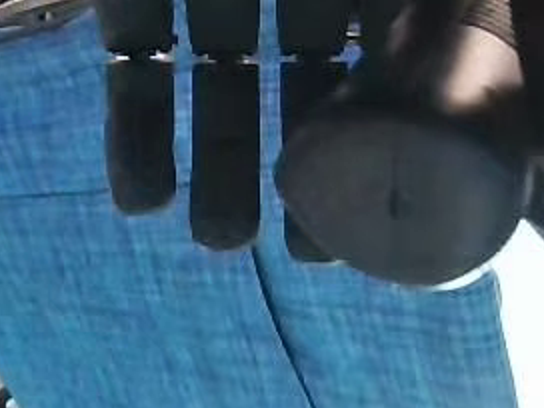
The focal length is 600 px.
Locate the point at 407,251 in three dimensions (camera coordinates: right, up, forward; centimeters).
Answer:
(1.6, -0.5, 7.1)

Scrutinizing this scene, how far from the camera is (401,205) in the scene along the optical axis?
0.223 ft

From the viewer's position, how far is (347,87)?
6.9 cm

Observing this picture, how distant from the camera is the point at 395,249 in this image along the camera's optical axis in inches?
2.80

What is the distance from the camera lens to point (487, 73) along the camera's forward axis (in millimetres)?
67

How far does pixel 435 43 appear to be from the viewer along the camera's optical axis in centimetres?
7.0

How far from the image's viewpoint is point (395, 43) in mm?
72

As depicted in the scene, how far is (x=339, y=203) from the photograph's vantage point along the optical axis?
7.1cm

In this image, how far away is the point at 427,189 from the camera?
0.066 meters

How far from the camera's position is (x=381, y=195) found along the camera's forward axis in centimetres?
6.8

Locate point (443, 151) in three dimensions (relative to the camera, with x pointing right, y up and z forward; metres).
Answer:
(0.018, 0.006, 0.063)
